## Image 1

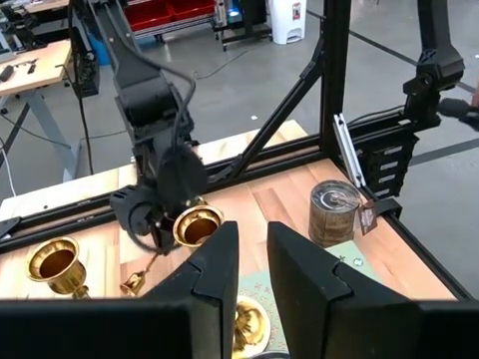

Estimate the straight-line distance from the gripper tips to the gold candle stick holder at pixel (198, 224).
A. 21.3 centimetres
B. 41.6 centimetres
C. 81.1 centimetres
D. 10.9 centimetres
D
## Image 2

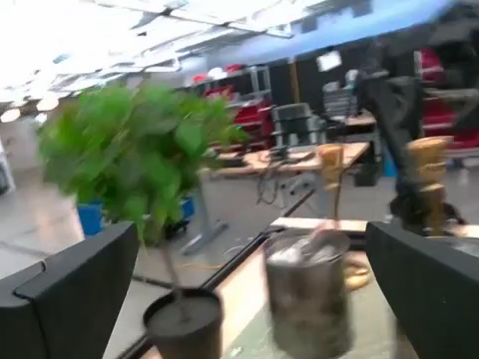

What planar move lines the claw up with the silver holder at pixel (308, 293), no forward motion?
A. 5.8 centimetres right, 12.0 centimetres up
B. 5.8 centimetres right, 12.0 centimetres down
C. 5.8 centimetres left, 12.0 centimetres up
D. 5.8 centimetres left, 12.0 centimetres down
B
